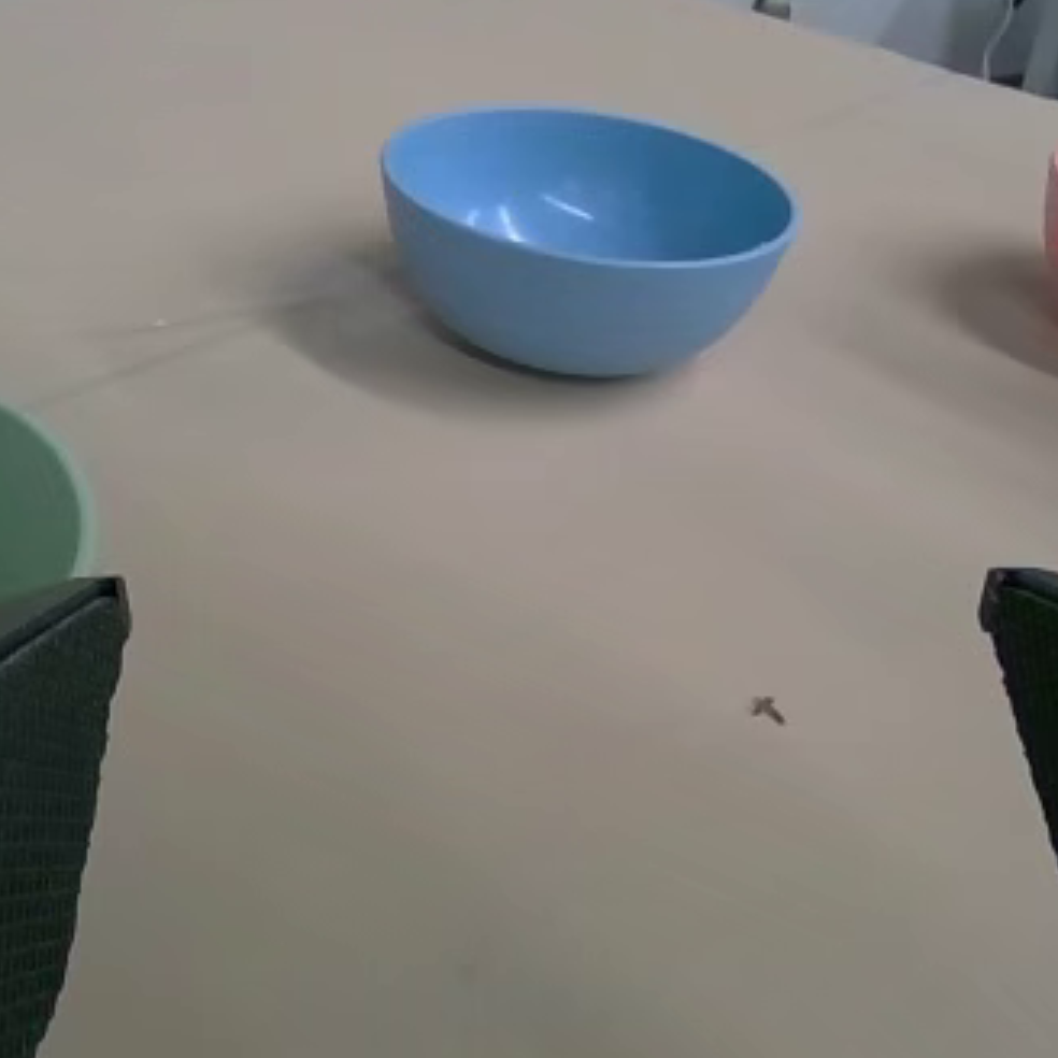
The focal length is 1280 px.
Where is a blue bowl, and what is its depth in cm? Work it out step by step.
Position in the image: (630, 272)
Endpoints: (389, 205), (765, 280)
Apparent span = sqrt((765 - 389)^2 + (280 - 205)^2) = 383 px
Real span ≈ 11.2 cm
Depth = focal length * real span / apparent span = 1280 * 11.2 / 383 = 37.4 cm
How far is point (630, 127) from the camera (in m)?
0.44
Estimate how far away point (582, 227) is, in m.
0.45
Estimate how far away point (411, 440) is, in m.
0.36
